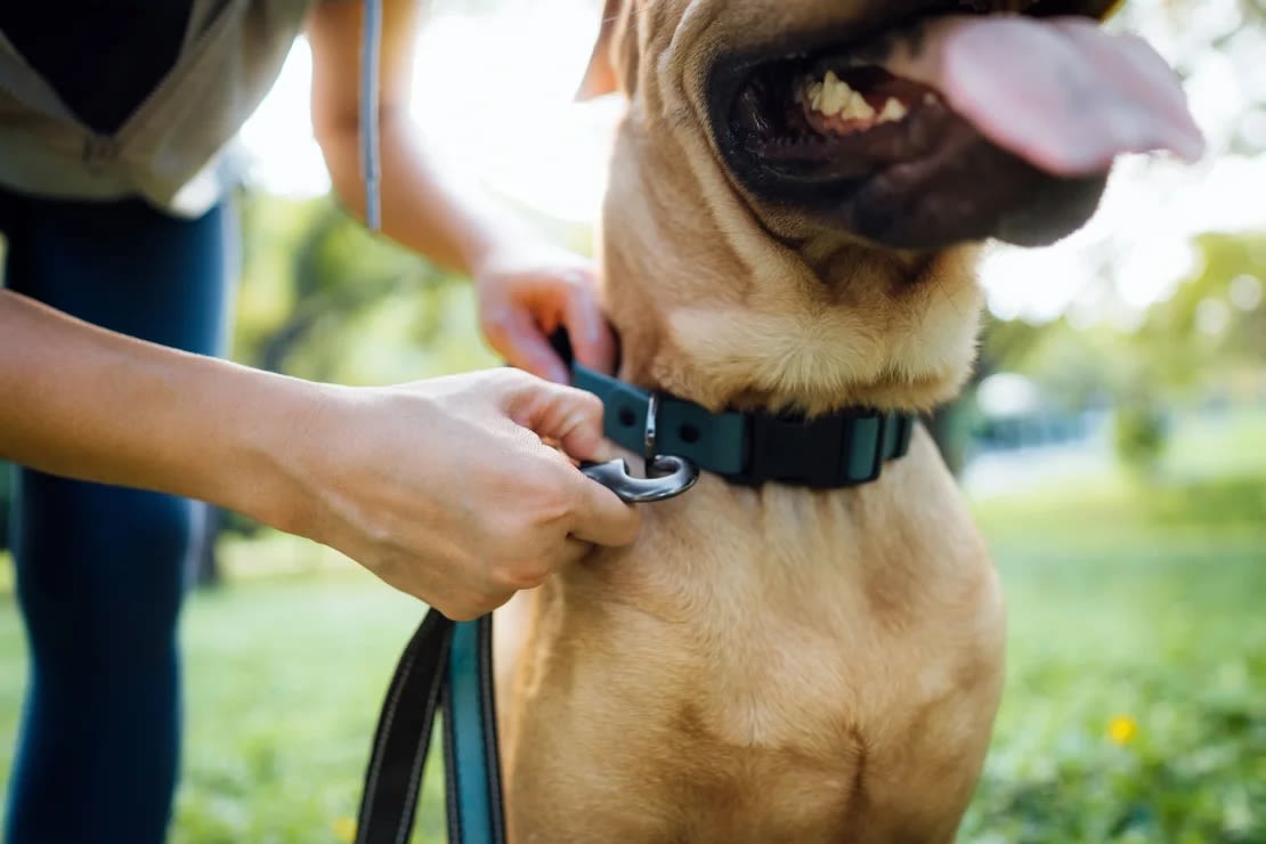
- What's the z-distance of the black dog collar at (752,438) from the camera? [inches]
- Approx. 22.0in
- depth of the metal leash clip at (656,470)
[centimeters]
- Approx. 54.7cm
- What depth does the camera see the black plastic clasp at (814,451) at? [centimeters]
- Approx. 56.0cm
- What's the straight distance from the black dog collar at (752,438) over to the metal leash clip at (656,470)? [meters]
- Approx. 0.036m
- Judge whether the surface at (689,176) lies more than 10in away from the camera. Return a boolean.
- True
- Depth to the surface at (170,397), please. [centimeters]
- Approx. 48.5cm
